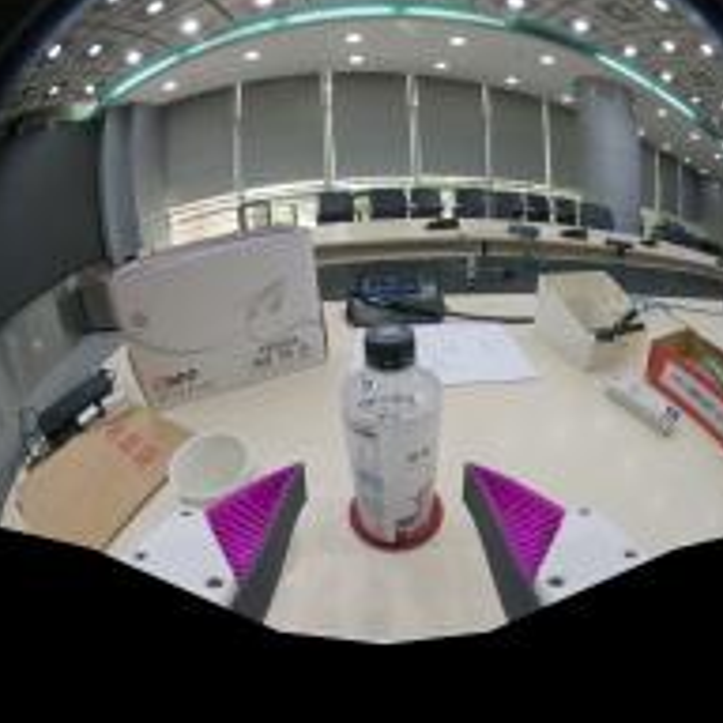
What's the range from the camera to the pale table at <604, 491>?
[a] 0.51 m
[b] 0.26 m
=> b
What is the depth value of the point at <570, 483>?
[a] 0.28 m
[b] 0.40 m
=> a
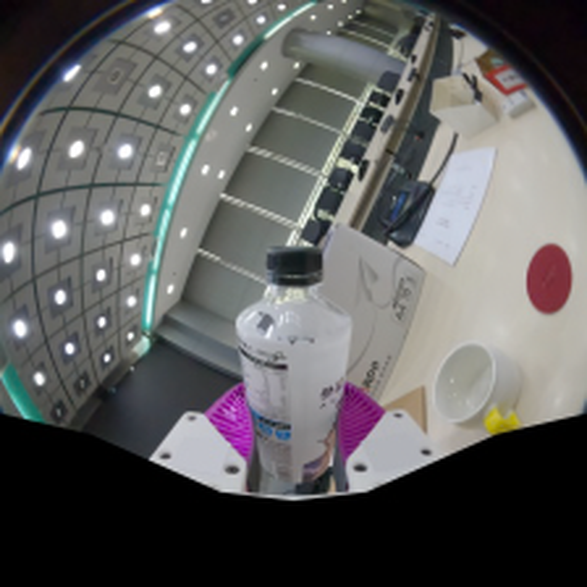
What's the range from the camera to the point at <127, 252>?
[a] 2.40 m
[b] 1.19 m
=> a
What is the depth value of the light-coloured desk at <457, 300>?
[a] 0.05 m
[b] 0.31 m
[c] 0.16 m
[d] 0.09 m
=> b
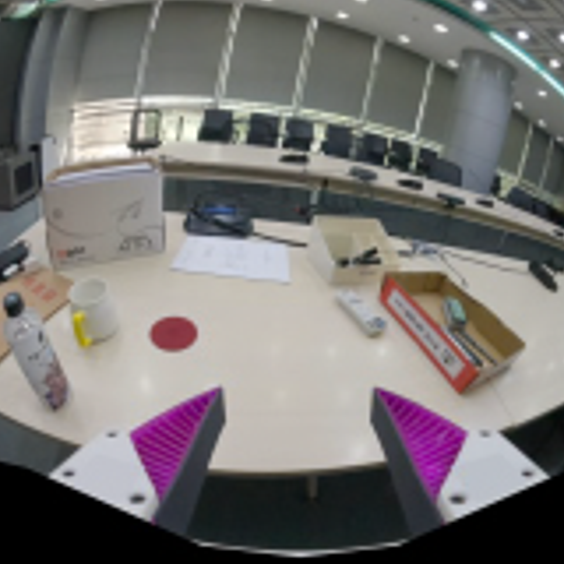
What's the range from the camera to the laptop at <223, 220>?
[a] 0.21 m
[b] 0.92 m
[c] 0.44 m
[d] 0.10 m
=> b
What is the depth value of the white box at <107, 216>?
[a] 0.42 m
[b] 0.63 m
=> b
